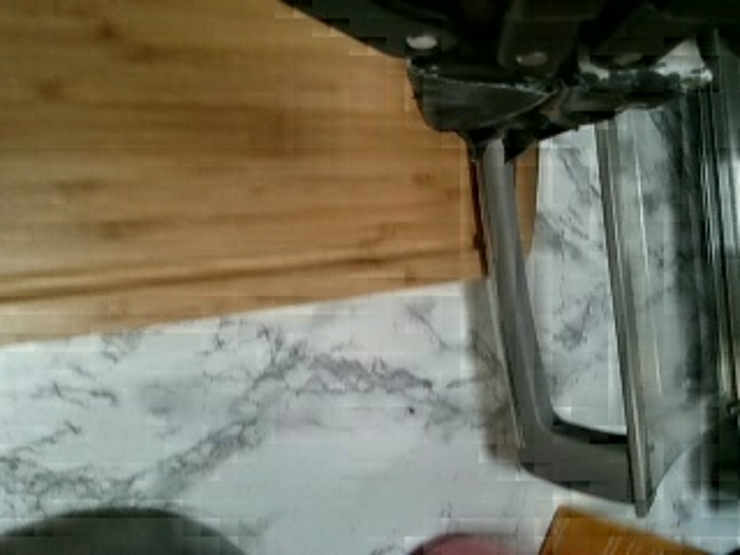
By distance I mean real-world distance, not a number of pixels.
The point at (61, 56) lies at a distance from the point at (479, 172) of about 18.7 centimetres.
The point at (479, 172) sits 34.2 centimetres from the camera.
The estimated depth of the point at (308, 149) from the camera is 30.2 centimetres.
Looking through the camera, the point at (412, 516) is about 35.3 centimetres away.
The point at (144, 28) appears at a camera distance of 26.6 centimetres.
